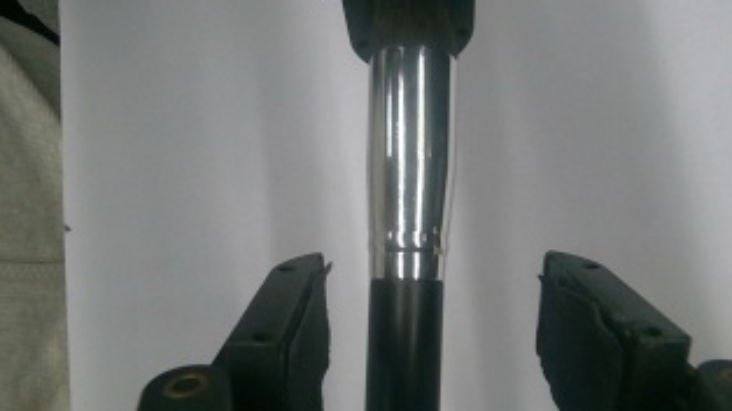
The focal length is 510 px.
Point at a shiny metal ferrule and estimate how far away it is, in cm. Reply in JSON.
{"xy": [411, 136], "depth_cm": 10.3}
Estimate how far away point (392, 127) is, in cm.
10.4
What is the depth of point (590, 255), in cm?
20.5
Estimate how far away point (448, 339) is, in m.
0.202
